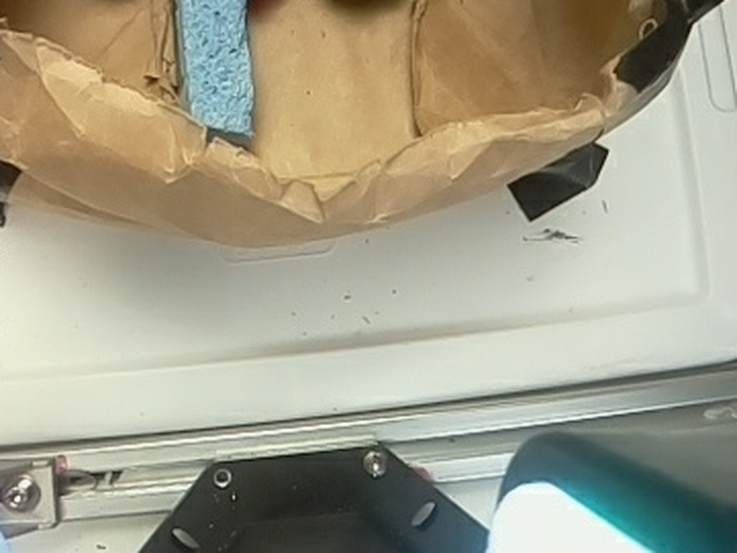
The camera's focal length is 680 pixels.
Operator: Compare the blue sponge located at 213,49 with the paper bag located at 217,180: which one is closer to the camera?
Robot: paper bag
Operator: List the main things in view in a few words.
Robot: Paper bag, blue sponge, black tape, white surface, metal rail, black bracket
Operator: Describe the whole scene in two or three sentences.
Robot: An open, crumpled brown paper bag with a blue sponge inside sits on a white plastic surface, with pieces of black tape at its edges. Small dark specks are scattered on the white surface. A metal rail runs across the lower part of the view, with a black bracket and a dark rounded part with a bright glare in front of it.
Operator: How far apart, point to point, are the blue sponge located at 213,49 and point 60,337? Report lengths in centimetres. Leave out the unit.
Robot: 13.5
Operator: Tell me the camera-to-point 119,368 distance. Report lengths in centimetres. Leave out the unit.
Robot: 27.0
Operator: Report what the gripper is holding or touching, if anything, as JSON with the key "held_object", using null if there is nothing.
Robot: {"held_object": null}
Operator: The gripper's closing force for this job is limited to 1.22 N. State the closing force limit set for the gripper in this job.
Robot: The gripper's closing force is limited to 1.22 N.
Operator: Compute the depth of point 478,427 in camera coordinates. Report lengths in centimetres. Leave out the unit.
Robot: 29.7
